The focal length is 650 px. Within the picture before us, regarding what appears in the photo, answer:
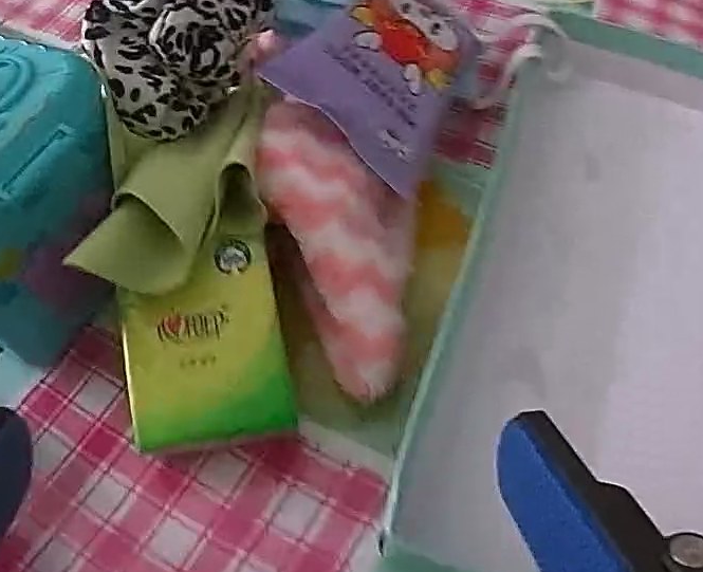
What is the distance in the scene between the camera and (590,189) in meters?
0.240

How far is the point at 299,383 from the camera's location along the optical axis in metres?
0.204

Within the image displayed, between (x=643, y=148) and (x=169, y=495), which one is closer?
(x=169, y=495)

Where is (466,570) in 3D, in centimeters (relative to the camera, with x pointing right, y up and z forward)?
(3.3, -7.8, 16.5)

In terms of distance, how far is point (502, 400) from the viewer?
0.648ft

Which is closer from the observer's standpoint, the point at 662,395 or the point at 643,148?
the point at 662,395

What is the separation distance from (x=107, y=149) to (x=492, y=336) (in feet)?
0.448

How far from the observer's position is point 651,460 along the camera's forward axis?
18.6 cm

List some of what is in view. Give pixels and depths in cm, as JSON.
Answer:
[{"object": "shallow teal-rimmed tray", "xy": [470, 270], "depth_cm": 21.0}, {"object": "purple pouch", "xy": [384, 58], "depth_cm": 22.6}, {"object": "green cloth", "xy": [172, 207], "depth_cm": 18.2}, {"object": "pink-and-white fuzzy sock", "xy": [341, 250], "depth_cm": 19.9}, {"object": "black-and-white scrunchie", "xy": [184, 15], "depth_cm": 19.2}, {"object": "green tissue pack", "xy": [204, 353], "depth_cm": 18.2}]

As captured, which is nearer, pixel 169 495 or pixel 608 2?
pixel 169 495

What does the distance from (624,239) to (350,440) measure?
0.124m

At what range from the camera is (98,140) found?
7.31 inches

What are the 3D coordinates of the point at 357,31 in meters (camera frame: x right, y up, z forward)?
(0.004, 0.091, 0.222)

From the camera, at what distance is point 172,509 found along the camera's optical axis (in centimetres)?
18.2

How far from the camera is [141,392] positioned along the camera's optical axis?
0.174 metres

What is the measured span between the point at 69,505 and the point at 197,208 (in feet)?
0.330

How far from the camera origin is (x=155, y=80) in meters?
0.197

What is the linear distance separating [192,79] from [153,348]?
3.51 inches
